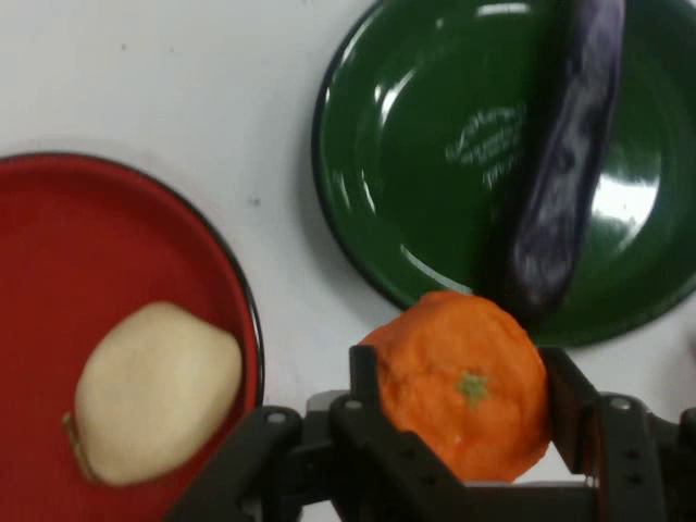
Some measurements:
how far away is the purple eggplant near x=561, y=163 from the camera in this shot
322 mm
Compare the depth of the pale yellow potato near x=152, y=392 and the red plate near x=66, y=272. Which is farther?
The red plate
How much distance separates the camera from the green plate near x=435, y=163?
364 mm
